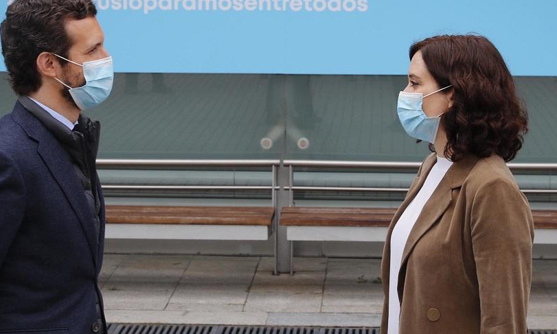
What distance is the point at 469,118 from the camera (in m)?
2.81

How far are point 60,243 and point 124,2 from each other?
5.09 meters

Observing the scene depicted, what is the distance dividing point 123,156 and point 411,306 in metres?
5.38

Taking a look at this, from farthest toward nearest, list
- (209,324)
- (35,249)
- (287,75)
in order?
(287,75), (209,324), (35,249)

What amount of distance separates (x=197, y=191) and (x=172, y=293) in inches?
42.1

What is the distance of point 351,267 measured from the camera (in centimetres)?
790

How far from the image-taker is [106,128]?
7919 millimetres

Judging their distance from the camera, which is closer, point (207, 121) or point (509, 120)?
point (509, 120)

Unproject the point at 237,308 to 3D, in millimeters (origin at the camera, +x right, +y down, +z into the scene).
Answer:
(-280, 958, 6815)

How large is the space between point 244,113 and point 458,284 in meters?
5.20

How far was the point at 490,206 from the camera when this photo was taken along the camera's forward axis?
2645 millimetres

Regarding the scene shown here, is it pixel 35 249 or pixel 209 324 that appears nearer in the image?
pixel 35 249

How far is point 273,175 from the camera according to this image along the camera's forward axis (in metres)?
7.67

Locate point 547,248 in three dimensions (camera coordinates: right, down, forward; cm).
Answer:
(211, 64, 792)

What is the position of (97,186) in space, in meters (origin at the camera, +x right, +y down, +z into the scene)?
(-0.54, 0.06, 2.99)

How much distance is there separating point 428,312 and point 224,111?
17.1 ft

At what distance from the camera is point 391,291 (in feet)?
9.86

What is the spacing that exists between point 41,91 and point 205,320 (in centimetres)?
395

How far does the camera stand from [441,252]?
9.00 feet

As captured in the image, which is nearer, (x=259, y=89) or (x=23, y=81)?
(x=23, y=81)

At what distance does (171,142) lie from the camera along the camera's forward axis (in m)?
7.88

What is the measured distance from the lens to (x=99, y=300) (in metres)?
2.87

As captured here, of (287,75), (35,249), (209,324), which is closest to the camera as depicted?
(35,249)
